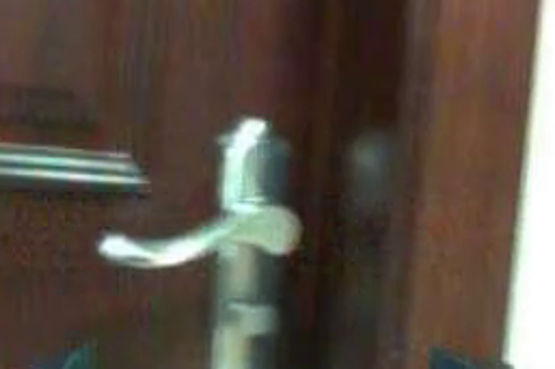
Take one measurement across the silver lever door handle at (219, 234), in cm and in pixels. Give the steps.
Actual size ≈ 13.4 cm
Edge pixels: (98, 247), (300, 227)
Apparent size = √((300 - 98)² + (247 - 227)²) = 203 px
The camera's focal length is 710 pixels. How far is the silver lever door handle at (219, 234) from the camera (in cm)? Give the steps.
Depth = focal length · actual size / apparent size = 710 · 13.4 / 203 = 46.9 cm
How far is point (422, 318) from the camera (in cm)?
42.2
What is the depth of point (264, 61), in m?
0.512
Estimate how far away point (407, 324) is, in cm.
42.3
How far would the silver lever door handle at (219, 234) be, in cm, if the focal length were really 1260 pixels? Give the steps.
Depth = focal length · actual size / apparent size = 1260 · 13.4 / 203 = 83.2 cm
